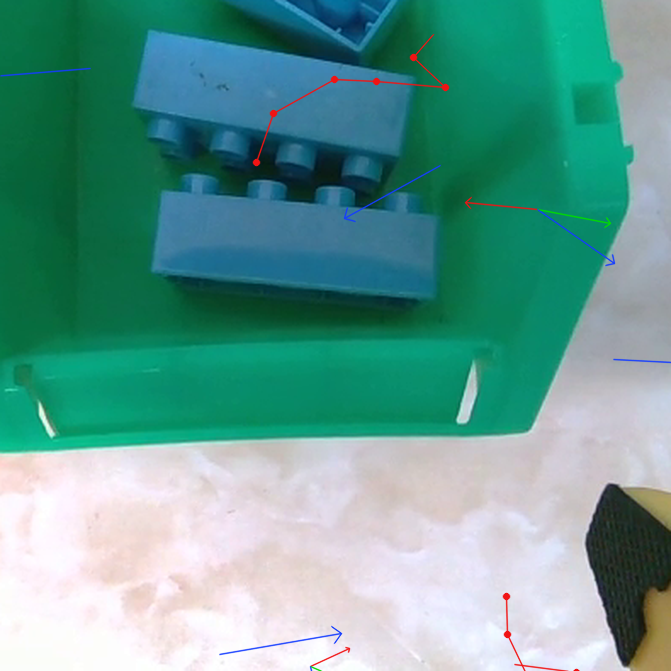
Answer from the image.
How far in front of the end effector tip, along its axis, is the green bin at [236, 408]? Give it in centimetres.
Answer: about 4.6 centimetres
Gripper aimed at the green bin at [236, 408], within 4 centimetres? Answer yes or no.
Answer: yes
